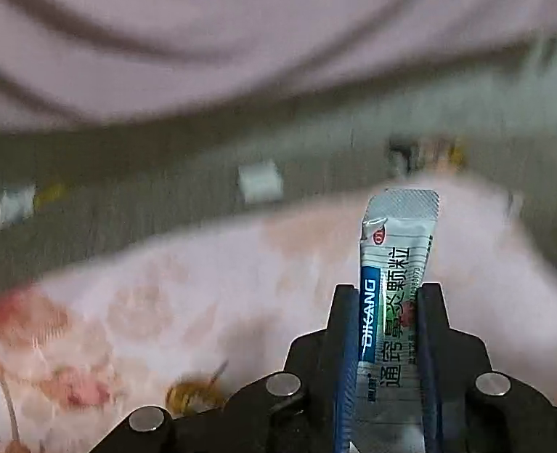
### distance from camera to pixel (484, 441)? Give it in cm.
That's 6.4 cm.

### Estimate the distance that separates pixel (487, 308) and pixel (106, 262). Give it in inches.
About 6.9 in, straight-line.

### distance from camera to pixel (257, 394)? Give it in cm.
I'd estimate 7.9 cm.

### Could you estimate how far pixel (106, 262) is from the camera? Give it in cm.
The depth is 20.2 cm.

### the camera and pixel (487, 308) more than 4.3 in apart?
Yes

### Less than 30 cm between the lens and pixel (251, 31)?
No

